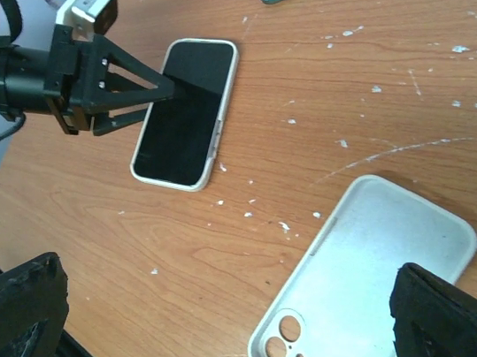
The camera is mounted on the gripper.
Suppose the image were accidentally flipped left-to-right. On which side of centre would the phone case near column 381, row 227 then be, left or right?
Left
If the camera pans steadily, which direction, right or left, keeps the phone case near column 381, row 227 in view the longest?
Right
